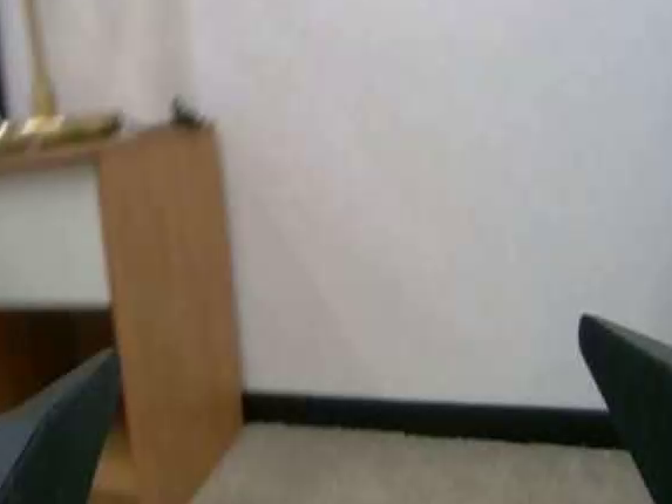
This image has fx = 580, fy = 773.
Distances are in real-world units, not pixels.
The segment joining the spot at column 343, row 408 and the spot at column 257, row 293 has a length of 0.223 meters.
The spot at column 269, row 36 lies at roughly 0.985 meters from the camera.
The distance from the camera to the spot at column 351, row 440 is 1.020 meters.
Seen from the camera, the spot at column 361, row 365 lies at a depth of 1.030 meters.
